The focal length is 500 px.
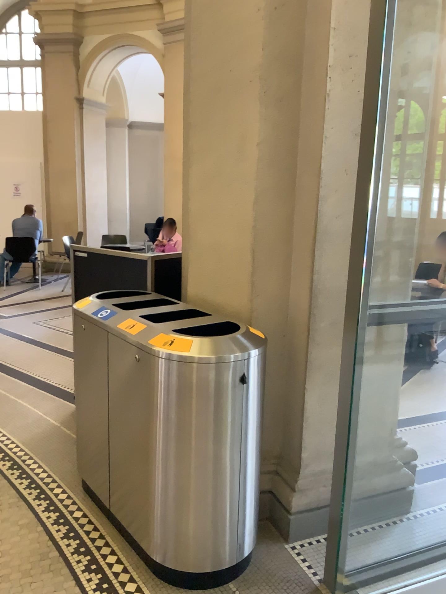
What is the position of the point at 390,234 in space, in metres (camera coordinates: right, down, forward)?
(0.77, -0.28, 2.29)

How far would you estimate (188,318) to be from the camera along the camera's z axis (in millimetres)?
2283

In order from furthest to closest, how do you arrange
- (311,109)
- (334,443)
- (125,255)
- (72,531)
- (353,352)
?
1. (125,255)
2. (72,531)
3. (311,109)
4. (334,443)
5. (353,352)

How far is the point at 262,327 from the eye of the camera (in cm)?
235

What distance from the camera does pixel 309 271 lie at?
7.17ft

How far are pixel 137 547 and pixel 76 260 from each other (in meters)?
1.85

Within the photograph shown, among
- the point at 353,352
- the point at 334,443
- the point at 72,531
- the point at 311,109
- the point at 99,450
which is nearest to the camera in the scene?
the point at 353,352

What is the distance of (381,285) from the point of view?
2363 mm

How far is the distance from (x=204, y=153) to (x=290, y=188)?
0.51 m

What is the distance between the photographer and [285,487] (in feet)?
7.79

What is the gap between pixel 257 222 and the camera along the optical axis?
7.31ft

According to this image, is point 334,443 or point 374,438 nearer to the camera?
point 334,443

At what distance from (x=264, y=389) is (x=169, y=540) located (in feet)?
2.68

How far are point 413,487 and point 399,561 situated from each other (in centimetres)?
61

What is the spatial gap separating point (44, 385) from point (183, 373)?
2.56 meters

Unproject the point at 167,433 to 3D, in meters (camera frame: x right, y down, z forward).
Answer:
(-0.21, 0.52, 1.85)

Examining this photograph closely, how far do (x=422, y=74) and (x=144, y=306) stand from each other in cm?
162

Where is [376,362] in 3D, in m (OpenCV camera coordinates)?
(0.73, 0.32, 2.37)

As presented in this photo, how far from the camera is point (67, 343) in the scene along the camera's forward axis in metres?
4.95

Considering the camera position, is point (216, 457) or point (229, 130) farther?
point (229, 130)

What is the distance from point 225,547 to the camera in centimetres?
195

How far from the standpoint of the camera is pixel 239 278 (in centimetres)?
235

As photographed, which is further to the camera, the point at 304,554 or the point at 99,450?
the point at 99,450
